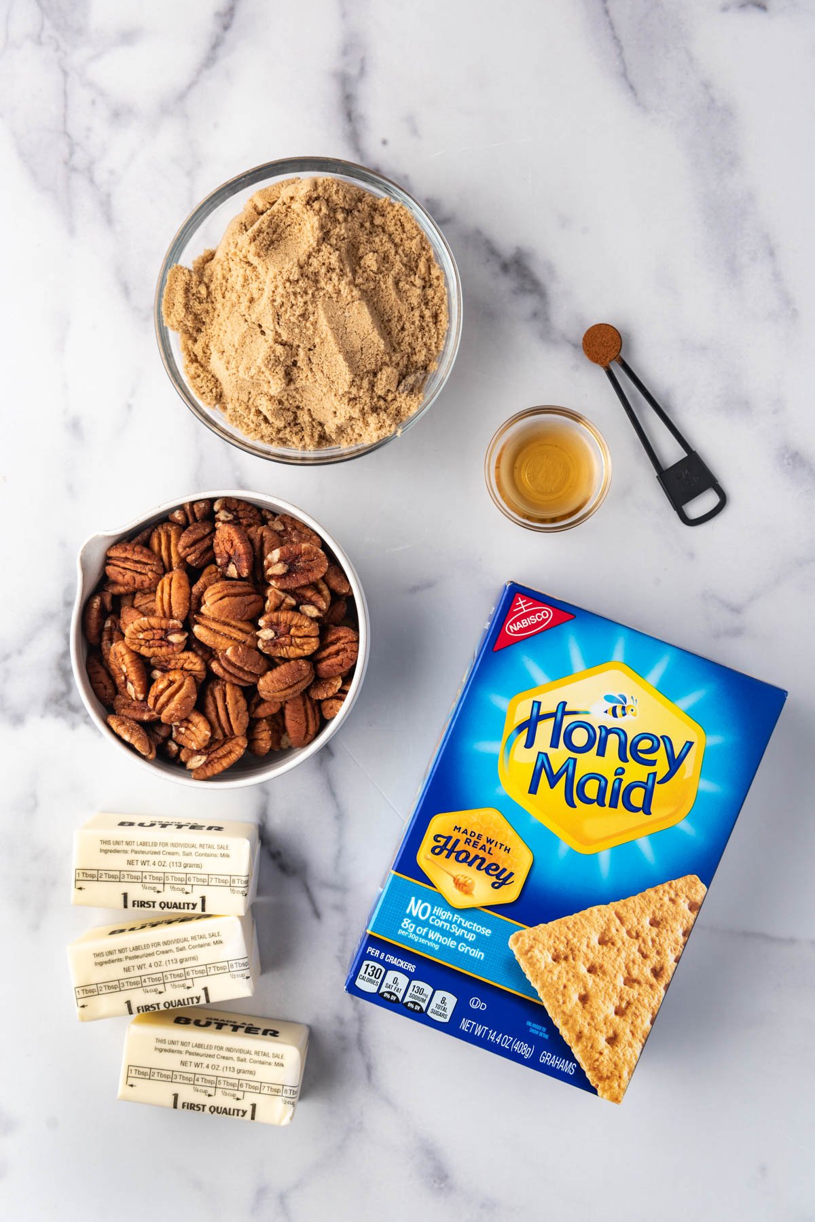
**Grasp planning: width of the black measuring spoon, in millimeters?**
Roughly 18 mm

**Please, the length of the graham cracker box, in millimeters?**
Roughly 193 mm

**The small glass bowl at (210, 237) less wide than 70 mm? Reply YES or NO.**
NO

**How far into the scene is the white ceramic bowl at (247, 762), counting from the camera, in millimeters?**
Roughly 495 mm

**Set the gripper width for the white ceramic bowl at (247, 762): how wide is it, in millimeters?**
Roughly 134 mm

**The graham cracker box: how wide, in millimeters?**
Roughly 132 mm

